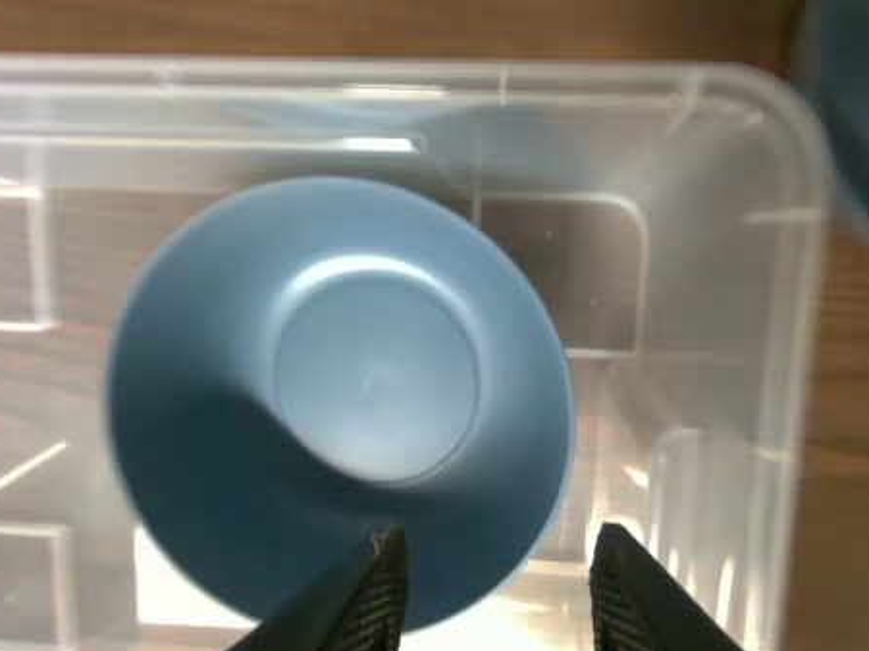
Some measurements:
Q: Could you tell me how far to the left or right the grey bowl @ (340, 393) is from the fingers (centimetres)? Roughly is fine. Say it as you would aloud.
A: Left: seven centimetres
Q: Along the approach direction, how far must the gripper still advance to reach the grey bowl @ (340, 393) (centimetres)? Roughly is fine. Say it as you would aloud.
A: Eighteen centimetres
